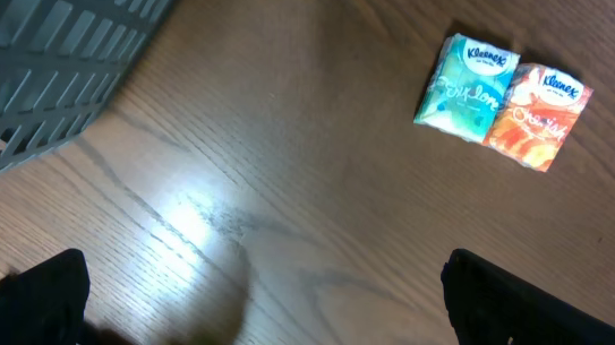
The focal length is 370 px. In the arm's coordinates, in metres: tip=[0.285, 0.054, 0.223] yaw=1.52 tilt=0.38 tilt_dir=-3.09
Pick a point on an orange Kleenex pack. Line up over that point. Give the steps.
Orange Kleenex pack: pixel (547, 96)
Where the gripper would land: (271, 159)
Offset right in the picture ≈ 0.210 m
Offset up in the picture ≈ 0.056 m
Picture right, in the arm's axes = (cos(yaw), sin(yaw)) = (cos(1.52), sin(1.52)) = (0.051, 0.999)
Picture up, in the arm's axes = (-sin(yaw), cos(yaw)) = (-0.999, 0.051)
Move = offset right × picture right + offset up × picture up = 0.210 × (0.051, 0.999) + 0.056 × (-0.999, 0.051) = (-0.045, 0.213) m
Target = tip + move = (0.285, 0.054) + (-0.045, 0.213) = (0.240, 0.267) m
Length of the move = √((-0.045)² + 0.213²) = 0.218 m
Lined up already (within 0.02 m)? 0.218 ≥ 0.02, so no
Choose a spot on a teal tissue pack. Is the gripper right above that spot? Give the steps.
Teal tissue pack: pixel (459, 109)
Where the gripper would land: (271, 159)
Offset right in the picture ≈ 0.145 m
Offset up in the picture ≈ 0.045 m
Picture right, in the arm's axes = (cos(yaw), sin(yaw)) = (cos(1.52), sin(1.52)) = (0.051, 0.999)
Picture up, in the arm's axes = (-sin(yaw), cos(yaw)) = (-0.999, 0.051)
Move = offset right × picture right + offset up × picture up = 0.145 × (0.051, 0.999) + 0.045 × (-0.999, 0.051) = (-0.038, 0.147) m
Target = tip + move = (0.285, 0.054) + (-0.038, 0.147) = (0.247, 0.201) m
Length of the move = √((-0.038)² + 0.147²) = 0.152 m
Lined up (within 0.02 m)? 0.152 ≥ 0.02, so no
